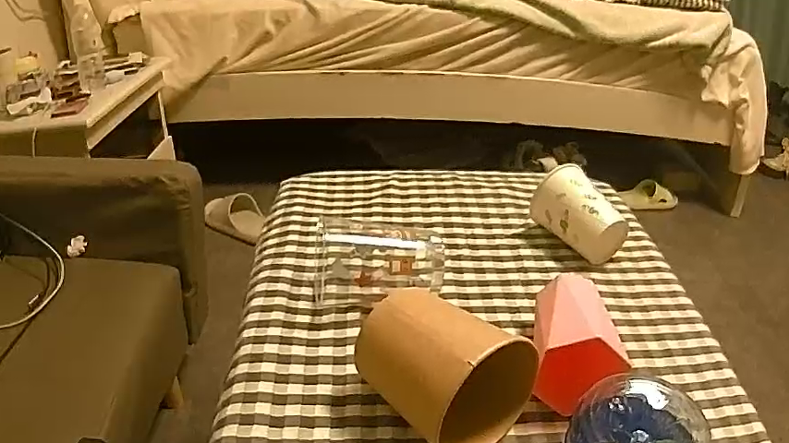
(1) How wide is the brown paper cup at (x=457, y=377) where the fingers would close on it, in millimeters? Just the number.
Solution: 75
